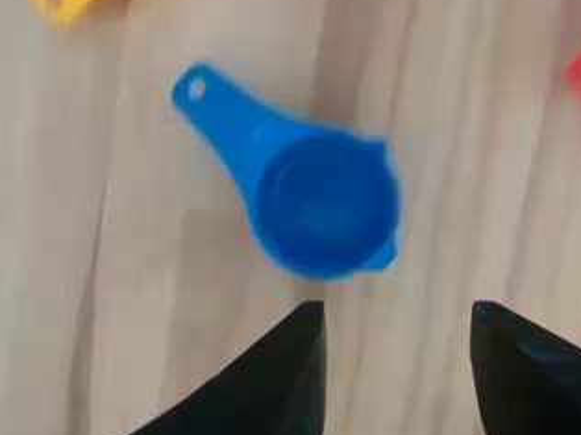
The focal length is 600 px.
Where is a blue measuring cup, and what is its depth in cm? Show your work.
Pixel: (309, 171)
Endpoints: (256, 236), (305, 122)
Span in the image = sqrt((305 - 256)^2 + (236 - 122)^2) = 124 px
Physical span ≈ 6.5 cm
Depth = focal length * physical span / span in the image = 600 * 6.5 / 124 = 31.5 cm
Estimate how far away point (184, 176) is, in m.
0.36
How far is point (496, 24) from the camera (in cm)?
36.5
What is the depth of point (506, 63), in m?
0.37
